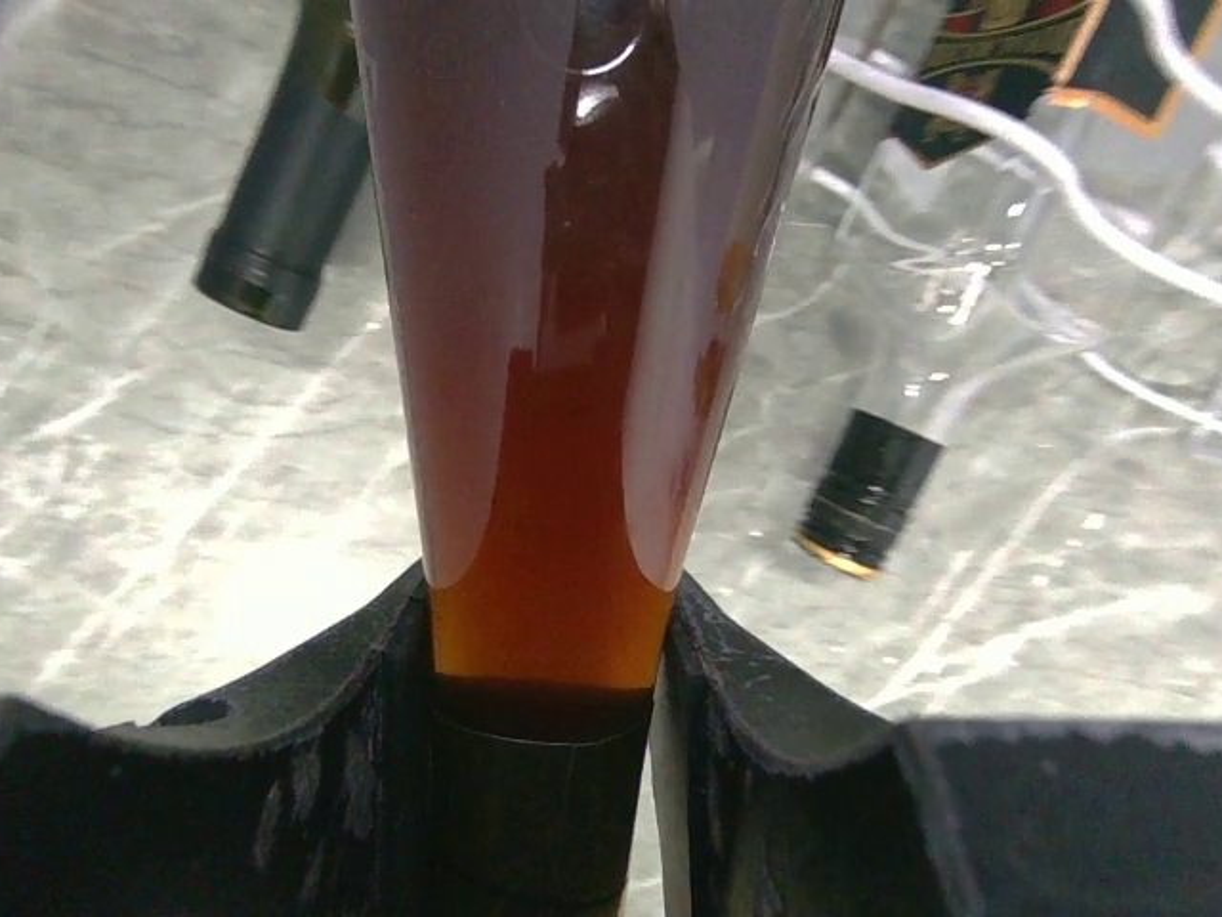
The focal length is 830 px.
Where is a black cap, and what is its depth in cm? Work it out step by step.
Position in the image: (884, 459)
Endpoints: (830, 565), (899, 426)
Apparent span = sqrt((899 - 830)**2 + (565 - 426)**2) = 155 px
Actual span ~ 4.5 cm
Distance = focal length * actual span / apparent span = 830 * 4.5 / 155 = 24.1 cm
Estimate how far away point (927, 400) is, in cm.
29.8
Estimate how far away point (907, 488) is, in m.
0.242
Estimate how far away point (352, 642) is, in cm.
9.7
